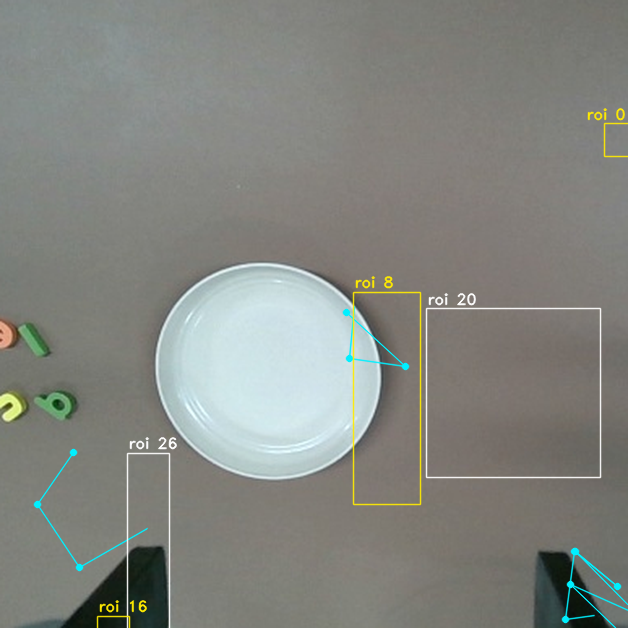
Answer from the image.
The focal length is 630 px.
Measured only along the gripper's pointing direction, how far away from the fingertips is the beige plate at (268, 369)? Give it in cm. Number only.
41.3

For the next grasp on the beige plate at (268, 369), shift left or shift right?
left

